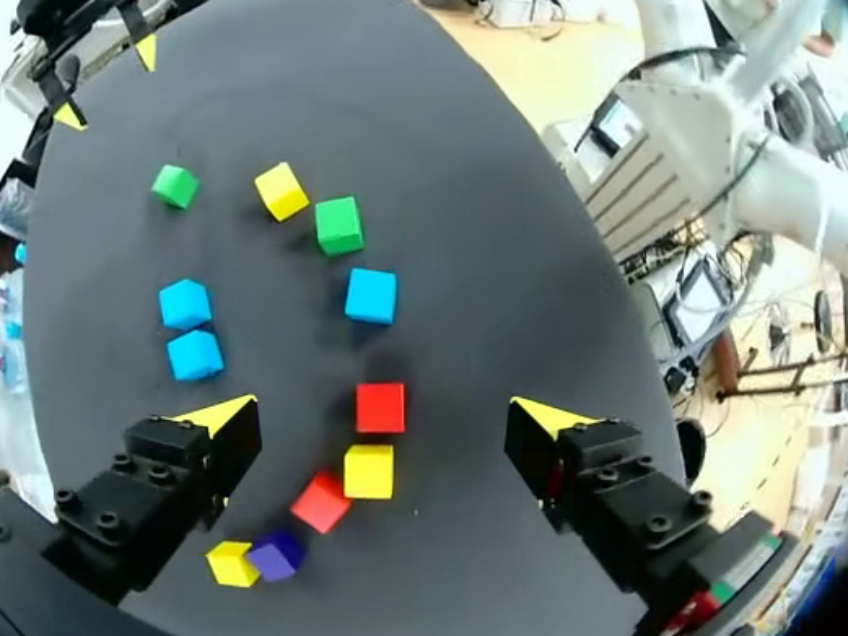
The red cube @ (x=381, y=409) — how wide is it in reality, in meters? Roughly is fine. 0.03 meters
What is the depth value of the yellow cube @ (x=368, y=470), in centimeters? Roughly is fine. 19 centimeters
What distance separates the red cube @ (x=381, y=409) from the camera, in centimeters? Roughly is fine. 20 centimeters
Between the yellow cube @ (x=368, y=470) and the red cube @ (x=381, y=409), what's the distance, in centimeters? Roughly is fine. 4 centimeters
